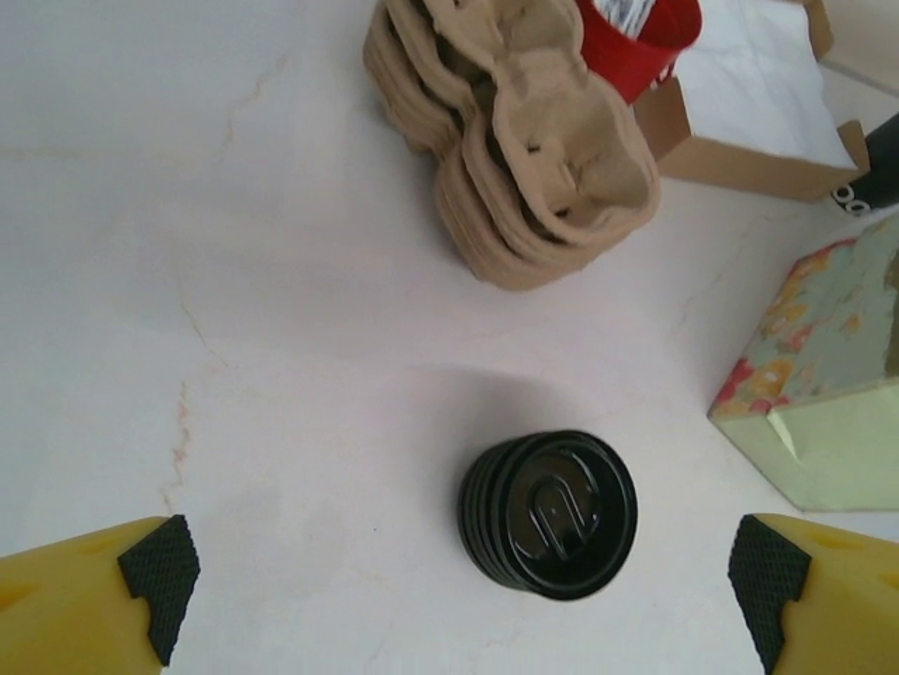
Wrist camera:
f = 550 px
Prompt: Which way must you shift to be aligned with the black lids at (551, 513): left or right?
Response: Right.

Prompt: gripper pushed 7.2 cm where it points... still short of the black lids at (551, 513)?
Response: Yes.

